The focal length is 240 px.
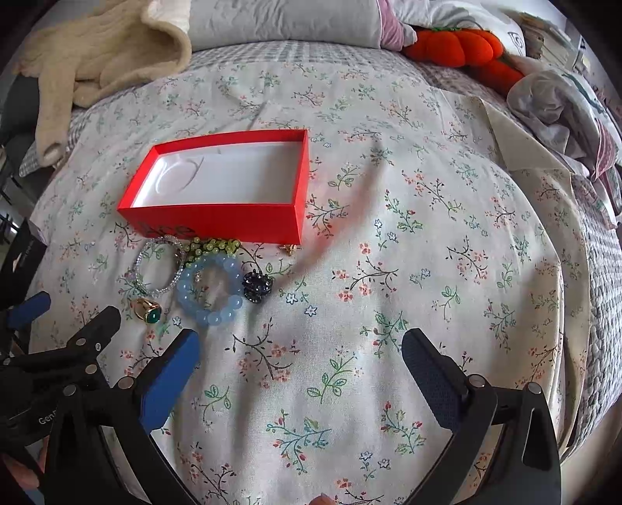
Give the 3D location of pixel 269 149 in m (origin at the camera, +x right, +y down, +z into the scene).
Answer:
(-0.033, -0.109, 0.210)

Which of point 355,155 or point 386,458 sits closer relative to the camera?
point 386,458

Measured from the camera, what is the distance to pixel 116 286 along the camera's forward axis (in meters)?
0.200

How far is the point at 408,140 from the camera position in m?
0.277

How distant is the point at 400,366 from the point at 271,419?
107 millimetres

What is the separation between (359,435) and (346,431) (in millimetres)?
11

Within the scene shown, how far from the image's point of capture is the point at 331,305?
190mm

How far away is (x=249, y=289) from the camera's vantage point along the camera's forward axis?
7.21 inches

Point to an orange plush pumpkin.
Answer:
(455, 46)

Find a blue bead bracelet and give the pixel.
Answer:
(210, 289)

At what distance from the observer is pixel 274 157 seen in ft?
0.675

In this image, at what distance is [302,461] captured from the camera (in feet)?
0.434

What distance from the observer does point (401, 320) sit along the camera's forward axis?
0.184 meters

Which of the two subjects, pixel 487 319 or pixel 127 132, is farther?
pixel 127 132

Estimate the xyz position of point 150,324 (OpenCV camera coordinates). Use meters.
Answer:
(-0.145, 0.058, 0.186)

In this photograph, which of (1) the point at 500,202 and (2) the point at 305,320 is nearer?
(2) the point at 305,320

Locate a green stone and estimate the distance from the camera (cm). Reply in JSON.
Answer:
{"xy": [146, 308], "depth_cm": 18.0}

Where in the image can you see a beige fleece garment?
[101, 58]

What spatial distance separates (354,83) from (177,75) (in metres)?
0.369

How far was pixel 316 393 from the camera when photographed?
0.154 metres

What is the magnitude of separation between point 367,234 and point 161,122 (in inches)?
17.43
